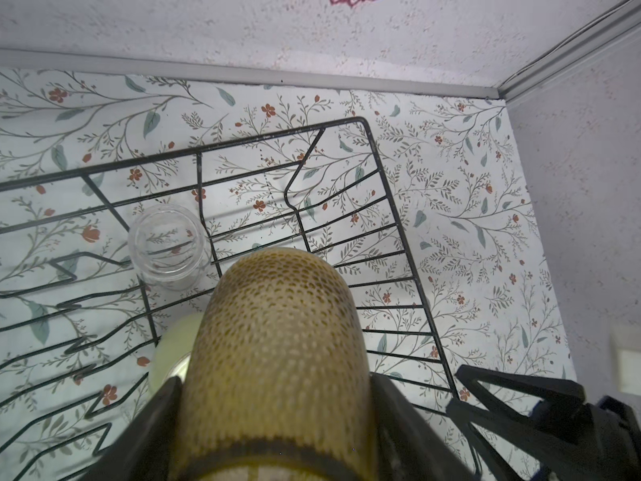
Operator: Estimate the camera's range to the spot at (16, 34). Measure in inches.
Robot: about 9.4 inches
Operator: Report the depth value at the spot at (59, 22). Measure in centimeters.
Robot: about 24.6 centimeters
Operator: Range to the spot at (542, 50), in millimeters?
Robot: about 554 millimeters
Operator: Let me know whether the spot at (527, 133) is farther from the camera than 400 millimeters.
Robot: yes
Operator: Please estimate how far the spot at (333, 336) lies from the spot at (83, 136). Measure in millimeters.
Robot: about 340 millimeters
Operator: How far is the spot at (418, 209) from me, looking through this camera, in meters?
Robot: about 0.453 meters
